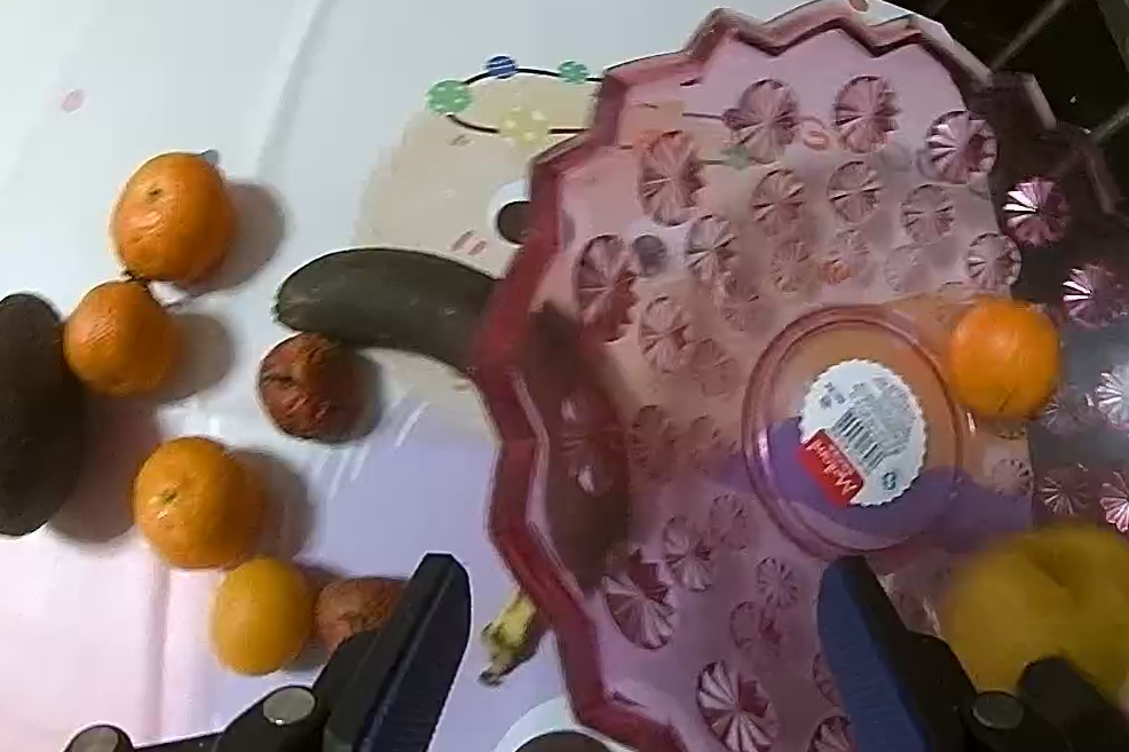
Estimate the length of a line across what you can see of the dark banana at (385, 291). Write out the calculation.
Real size: about 3.2 cm
Edges: (371, 349), (396, 249)
Apparent size = sqrt((396 - 371)^2 + (349 - 249)^2) = 103 px
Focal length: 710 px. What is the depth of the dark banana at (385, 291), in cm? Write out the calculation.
Depth = focal length * real size / apparent size = 710 * 3.2 / 103 = 22.1 cm
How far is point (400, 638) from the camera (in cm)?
8.7
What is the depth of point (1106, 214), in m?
0.24
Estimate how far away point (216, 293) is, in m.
0.21
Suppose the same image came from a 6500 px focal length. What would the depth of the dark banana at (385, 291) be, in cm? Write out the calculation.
Depth = focal length * real size / apparent size = 6500 * 3.2 / 103 = 201.9 cm
